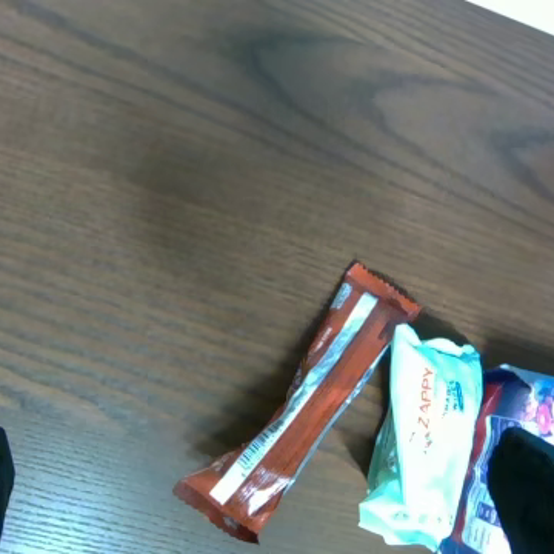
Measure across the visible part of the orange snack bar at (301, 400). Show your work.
Real span ≈ 17.2 cm
Endpoints: (211, 520), (389, 283)
Span in pixels = sqrt((389 - 211)^2 + (520 - 283)^2) = 296 px
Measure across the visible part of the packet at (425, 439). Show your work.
Real span ≈ 4.9 cm
Endpoints: (381, 431), (470, 449)
Span in pixels = sqrt((470 - 381)^2 + (449 - 431)^2) = 91 px
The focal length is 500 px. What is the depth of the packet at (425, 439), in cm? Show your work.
Distance from the camera = focal length * real span / span in pixels = 500 * 4.9 / 91 = 26.9 cm
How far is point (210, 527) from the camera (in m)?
0.28
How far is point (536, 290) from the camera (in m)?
0.35
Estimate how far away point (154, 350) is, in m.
0.29
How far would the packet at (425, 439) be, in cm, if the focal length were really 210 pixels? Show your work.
Distance from the camera = focal length * real span / span in pixels = 210 * 4.9 / 91 = 11.3 cm
